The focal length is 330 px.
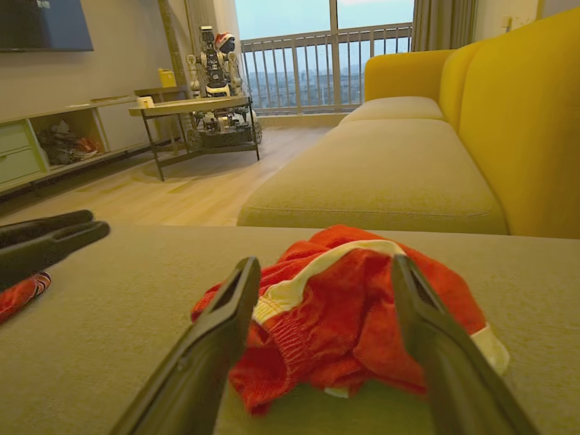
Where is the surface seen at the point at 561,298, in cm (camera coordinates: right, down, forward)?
(25.3, 7.5, 27.8)

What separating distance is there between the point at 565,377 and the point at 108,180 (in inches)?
109.52

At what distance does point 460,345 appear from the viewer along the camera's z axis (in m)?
0.065

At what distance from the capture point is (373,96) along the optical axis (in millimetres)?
2868

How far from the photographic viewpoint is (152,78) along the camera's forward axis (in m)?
3.450

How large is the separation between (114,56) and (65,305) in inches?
131.08

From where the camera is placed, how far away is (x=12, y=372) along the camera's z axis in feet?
0.965

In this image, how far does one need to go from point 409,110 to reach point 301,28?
267.7 centimetres

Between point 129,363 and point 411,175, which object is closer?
point 129,363

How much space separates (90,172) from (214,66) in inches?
53.62

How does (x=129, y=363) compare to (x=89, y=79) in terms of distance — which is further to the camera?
(x=89, y=79)

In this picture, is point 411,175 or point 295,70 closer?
point 411,175

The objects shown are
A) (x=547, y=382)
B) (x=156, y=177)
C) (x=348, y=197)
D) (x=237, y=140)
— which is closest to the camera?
(x=547, y=382)

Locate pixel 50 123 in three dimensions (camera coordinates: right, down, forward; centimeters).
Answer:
(-171.0, -67.1, 252.0)

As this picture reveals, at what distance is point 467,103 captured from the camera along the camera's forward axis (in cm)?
123.1

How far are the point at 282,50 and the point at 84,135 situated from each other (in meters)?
2.482

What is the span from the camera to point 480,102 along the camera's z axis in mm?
998

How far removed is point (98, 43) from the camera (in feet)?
9.547

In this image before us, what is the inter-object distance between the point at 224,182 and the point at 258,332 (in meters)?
2.019

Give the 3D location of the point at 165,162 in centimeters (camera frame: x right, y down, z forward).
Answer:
(-84.6, -37.0, 236.2)

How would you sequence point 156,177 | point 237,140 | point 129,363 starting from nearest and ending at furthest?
point 129,363
point 156,177
point 237,140

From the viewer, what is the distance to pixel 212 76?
118.70 inches

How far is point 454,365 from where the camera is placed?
6.1 centimetres
